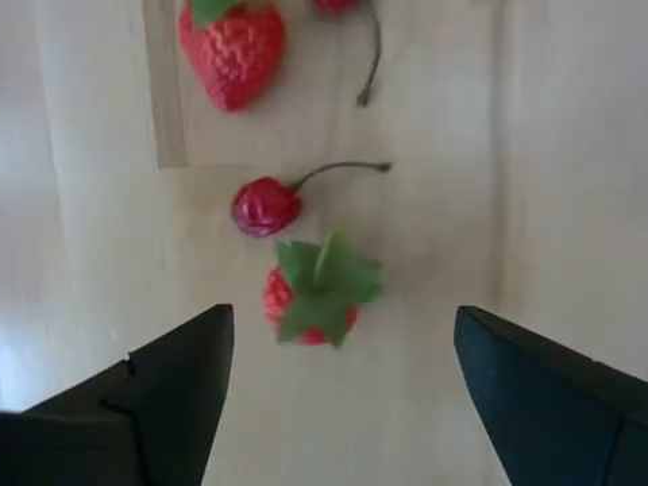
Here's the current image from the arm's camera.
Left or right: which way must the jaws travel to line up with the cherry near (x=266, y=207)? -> Left.
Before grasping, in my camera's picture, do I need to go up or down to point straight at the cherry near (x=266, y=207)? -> Head up to aim at the cherry near (x=266, y=207).
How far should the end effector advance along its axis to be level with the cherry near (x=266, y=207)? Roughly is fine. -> 54 mm more.
